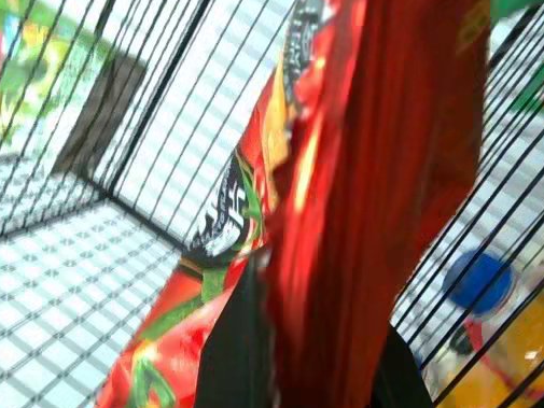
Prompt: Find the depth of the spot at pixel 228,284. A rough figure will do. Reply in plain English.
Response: Roughly 0.10m.

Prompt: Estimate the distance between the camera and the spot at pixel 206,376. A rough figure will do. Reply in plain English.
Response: Depth: 0.06m.

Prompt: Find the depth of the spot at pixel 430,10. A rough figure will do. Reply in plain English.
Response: Somewhere near 0.06m.

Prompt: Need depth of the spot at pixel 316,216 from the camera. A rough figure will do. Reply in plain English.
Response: The camera is 0.06m from the spot at pixel 316,216.

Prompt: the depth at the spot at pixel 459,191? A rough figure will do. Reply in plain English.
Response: Depth: 0.07m.

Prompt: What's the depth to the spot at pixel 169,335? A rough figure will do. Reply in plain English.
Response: Close to 0.11m.

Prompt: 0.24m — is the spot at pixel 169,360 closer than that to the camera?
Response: Yes.

